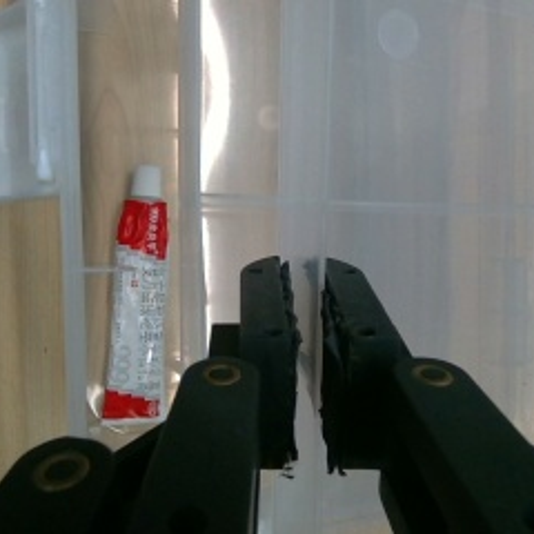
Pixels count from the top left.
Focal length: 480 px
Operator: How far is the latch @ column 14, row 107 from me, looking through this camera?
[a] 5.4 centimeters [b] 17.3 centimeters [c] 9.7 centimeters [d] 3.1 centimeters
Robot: b
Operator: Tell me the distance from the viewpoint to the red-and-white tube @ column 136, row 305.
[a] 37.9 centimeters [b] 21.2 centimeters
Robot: b
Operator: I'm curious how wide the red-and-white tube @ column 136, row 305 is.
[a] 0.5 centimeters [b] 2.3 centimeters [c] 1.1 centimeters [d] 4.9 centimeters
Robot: b
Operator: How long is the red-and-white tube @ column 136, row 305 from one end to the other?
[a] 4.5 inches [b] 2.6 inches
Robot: a
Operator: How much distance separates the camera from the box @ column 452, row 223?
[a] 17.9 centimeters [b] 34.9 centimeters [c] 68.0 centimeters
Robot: a
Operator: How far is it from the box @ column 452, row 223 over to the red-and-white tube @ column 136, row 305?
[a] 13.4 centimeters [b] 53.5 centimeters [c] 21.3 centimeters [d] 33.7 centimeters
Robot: a
